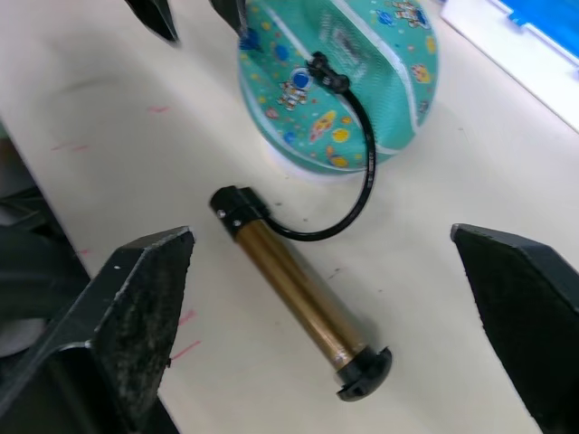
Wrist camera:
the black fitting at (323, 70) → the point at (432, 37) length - 8.6 cm
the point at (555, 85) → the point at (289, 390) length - 46.5 cm
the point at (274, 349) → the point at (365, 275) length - 9.6 cm
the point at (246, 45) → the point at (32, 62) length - 25.5 cm
